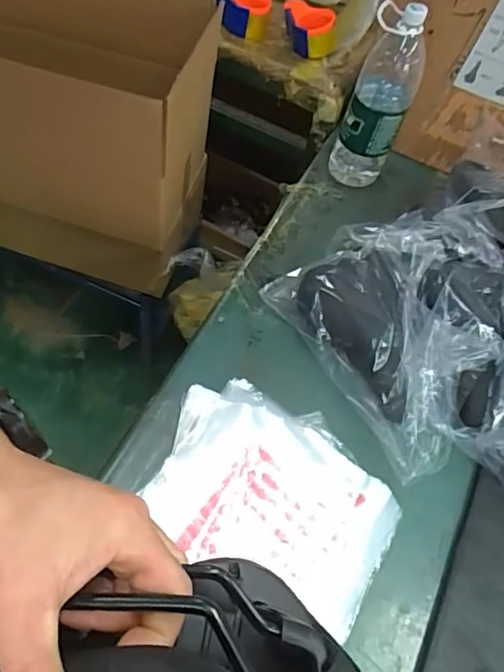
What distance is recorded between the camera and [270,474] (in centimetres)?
73.3

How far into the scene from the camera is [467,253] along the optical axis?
2.987ft

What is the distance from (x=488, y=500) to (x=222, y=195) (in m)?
1.327

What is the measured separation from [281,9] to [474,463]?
1.008 meters

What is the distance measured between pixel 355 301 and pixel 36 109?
597mm

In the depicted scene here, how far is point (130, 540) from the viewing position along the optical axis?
0.228m

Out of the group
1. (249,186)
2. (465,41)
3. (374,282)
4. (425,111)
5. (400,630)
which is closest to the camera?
(400,630)

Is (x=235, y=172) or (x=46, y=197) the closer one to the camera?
(x=46, y=197)

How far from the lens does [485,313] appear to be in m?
0.876

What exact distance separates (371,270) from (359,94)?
0.342 m

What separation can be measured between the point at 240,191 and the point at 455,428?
47.31 inches

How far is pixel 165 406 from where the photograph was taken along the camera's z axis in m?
0.772

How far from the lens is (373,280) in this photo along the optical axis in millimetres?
842

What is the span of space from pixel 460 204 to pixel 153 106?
51.8 centimetres

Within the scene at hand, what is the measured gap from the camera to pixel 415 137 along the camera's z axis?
110.9 cm

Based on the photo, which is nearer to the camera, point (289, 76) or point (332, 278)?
point (332, 278)

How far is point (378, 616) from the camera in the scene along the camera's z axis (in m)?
0.697

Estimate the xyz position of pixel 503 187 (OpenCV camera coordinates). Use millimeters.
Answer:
(408, -246, 917)

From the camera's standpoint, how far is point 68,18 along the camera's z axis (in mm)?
979

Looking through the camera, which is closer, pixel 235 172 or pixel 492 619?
pixel 492 619

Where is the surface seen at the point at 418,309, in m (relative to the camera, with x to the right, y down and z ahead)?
(0.260, -0.044, 0.878)

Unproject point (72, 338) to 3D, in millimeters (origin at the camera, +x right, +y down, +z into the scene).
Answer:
(-567, 7, 1607)

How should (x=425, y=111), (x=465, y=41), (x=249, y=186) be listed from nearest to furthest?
1. (x=465, y=41)
2. (x=425, y=111)
3. (x=249, y=186)
